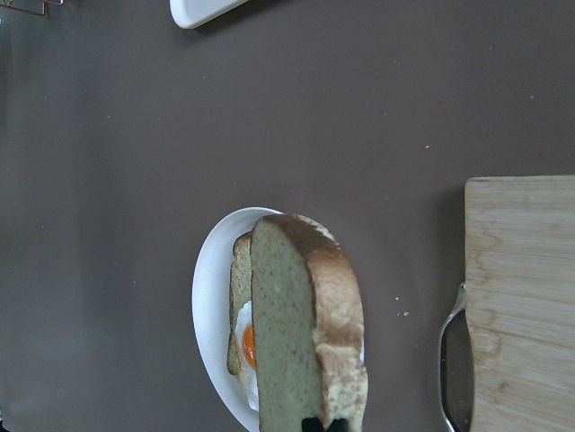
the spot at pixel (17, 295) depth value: 99.1 cm
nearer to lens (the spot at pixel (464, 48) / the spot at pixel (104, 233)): The spot at pixel (464, 48)
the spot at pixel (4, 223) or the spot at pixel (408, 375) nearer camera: The spot at pixel (408, 375)
